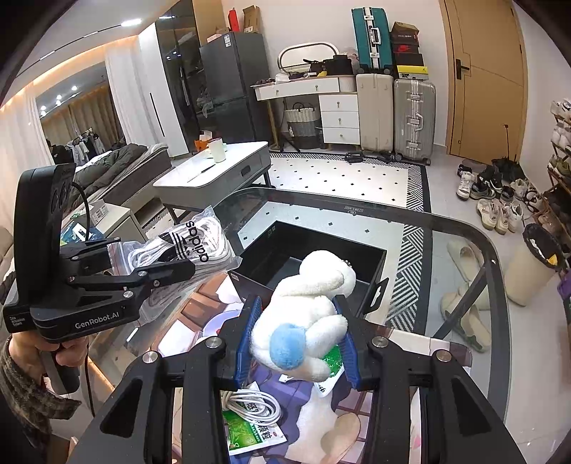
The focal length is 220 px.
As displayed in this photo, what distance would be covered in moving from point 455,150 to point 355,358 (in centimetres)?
250.4

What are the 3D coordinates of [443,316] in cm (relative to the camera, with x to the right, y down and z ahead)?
(53.5, 25.3, 63.9)

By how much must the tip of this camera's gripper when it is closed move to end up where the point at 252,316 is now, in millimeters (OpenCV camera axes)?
(-22, -4, -30)

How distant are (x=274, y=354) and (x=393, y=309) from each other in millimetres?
754

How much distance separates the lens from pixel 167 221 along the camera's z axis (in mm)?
1475

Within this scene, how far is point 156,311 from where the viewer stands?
15.4cm

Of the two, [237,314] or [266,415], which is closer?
[266,415]

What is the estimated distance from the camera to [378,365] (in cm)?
6.8

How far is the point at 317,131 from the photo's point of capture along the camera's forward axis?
75.30 inches

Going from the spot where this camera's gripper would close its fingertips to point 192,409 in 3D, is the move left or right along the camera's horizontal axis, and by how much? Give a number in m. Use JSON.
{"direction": "left", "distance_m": 0.031}

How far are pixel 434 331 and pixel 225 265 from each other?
740 mm

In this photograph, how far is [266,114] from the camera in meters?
2.037

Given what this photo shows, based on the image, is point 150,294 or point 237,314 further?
point 237,314

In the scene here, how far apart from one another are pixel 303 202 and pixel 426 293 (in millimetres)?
601

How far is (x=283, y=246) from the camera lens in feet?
1.219

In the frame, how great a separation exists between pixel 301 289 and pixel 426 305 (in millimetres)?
788

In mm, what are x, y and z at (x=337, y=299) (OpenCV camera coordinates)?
(20, 26, 106)

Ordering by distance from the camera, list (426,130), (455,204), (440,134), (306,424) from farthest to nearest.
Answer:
(440,134)
(426,130)
(455,204)
(306,424)

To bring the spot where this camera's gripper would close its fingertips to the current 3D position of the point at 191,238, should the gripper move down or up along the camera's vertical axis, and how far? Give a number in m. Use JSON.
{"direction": "up", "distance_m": 0.044}

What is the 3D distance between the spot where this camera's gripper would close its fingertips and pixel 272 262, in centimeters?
23.2

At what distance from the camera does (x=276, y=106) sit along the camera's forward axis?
2082 millimetres

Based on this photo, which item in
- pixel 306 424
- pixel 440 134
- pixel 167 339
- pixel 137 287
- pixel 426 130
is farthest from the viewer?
pixel 440 134

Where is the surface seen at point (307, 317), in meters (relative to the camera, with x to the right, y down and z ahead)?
(0.005, 0.032, 0.096)

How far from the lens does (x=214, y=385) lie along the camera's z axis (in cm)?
5.8

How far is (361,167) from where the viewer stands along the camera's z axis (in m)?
1.596

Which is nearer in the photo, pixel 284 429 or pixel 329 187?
pixel 284 429

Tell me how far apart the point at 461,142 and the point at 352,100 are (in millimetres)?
1236
